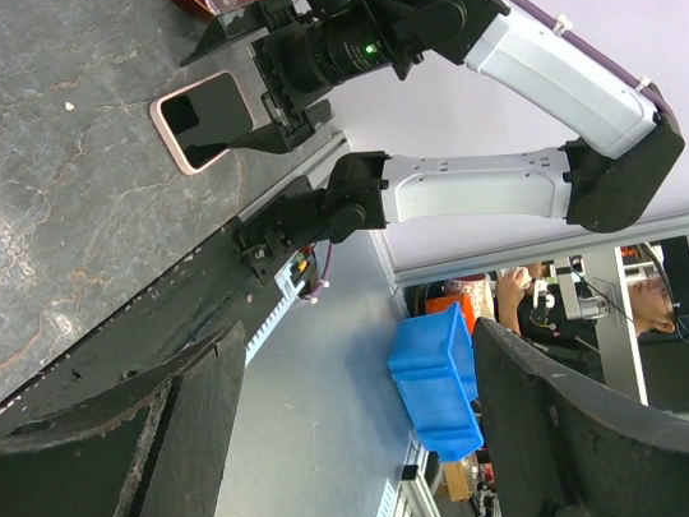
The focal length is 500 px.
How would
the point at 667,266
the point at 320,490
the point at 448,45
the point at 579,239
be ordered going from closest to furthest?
the point at 448,45 → the point at 320,490 → the point at 579,239 → the point at 667,266

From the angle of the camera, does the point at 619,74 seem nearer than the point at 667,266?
Yes

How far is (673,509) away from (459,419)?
835mm

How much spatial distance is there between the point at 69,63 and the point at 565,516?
45.0 centimetres

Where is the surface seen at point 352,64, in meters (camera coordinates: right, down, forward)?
(0.007, -0.169, 0.435)

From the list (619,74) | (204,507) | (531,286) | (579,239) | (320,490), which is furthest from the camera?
(531,286)

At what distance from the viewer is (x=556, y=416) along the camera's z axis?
0.262ft

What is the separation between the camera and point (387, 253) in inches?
36.74

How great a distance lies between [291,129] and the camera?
19.59 inches

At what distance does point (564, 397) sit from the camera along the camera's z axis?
0.083m

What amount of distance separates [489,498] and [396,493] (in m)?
3.882

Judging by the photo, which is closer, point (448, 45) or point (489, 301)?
point (448, 45)

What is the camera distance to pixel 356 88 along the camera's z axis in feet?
2.703

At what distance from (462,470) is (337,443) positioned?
2.708m

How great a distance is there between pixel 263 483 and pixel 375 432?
285mm

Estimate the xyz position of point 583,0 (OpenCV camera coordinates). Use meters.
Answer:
(0.329, -0.355, 0.668)

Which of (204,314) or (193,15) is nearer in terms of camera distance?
(204,314)

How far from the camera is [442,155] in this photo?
33.06 inches

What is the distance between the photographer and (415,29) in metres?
0.388

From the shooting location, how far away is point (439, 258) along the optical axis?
0.932 metres

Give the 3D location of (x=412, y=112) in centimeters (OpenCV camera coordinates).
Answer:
(11.3, -23.9, 81.7)

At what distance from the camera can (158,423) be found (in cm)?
8.9

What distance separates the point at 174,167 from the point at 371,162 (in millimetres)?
207
